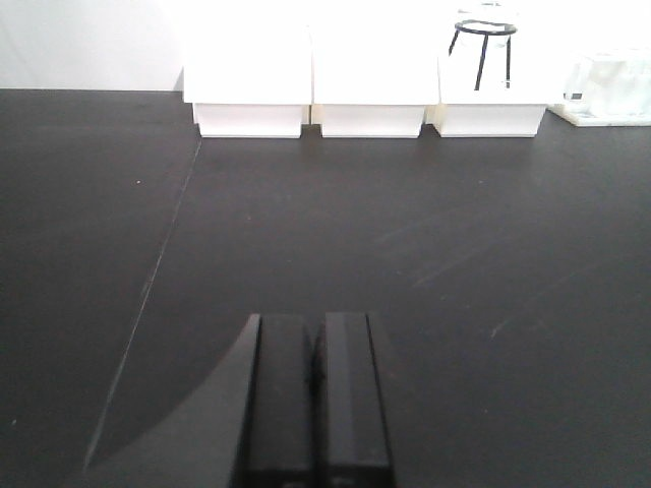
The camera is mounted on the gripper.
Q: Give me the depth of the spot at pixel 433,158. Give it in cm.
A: Maybe 60.9 cm.
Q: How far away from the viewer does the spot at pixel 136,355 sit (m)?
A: Maybe 0.322 m.
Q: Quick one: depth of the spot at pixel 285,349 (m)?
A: 0.100 m.
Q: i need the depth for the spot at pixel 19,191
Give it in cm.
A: I'd say 50.7 cm.
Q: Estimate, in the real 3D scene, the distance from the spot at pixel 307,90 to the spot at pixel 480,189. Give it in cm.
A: I get 23.9 cm.
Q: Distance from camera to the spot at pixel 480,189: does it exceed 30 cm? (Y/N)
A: Y
